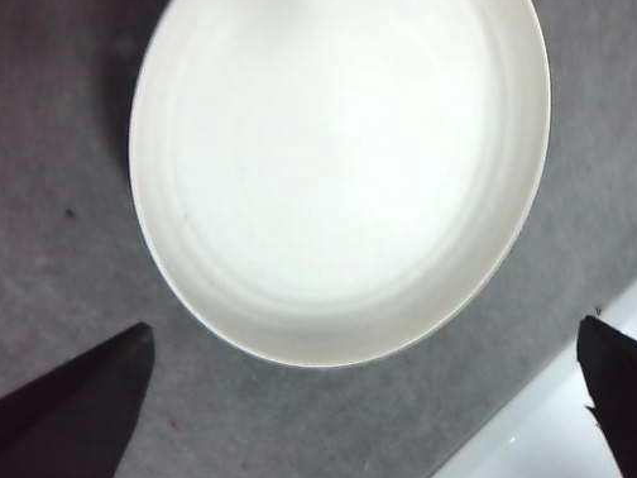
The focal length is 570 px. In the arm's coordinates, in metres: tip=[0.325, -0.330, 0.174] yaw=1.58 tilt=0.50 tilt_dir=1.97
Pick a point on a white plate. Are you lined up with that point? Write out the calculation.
White plate: pixel (340, 118)
Spot straight below the gripper: (223, 215)
Offset right in the image ~ 0.055 m
Offset up in the image ~ 0.041 m
Image right, in the arm's axes = (cos(yaw), sin(yaw)) = (cos(1.58), sin(1.58)) = (-0.009, 1.000)
Image up, in the arm's axes = (-sin(yaw), cos(yaw)) = (-1.000, -0.009)
Move = offset right * image right + offset up * image up = 0.055 * (-0.009, 1.000) + 0.041 * (-1.000, -0.009) = (-0.041, 0.055) m
New position = tip + move = (0.325, -0.330) + (-0.041, 0.055) = (0.284, -0.275) m
Length of the move = sqrt((-0.041)**2 + 0.055**2) = 0.069 m
Lined up (within 0.02 m)? 0.069 >= 0.02, so no
